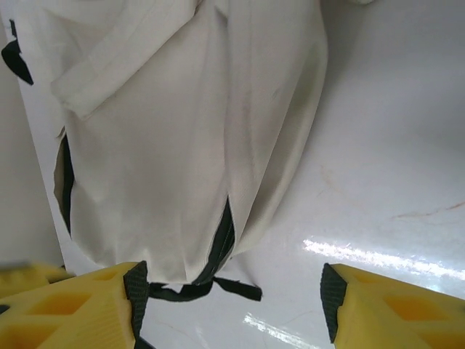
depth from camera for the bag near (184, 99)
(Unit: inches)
It's about 8.2 inches away.
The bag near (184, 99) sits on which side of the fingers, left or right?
My answer: left.
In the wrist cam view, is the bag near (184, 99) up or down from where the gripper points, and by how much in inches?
1.1 inches up.
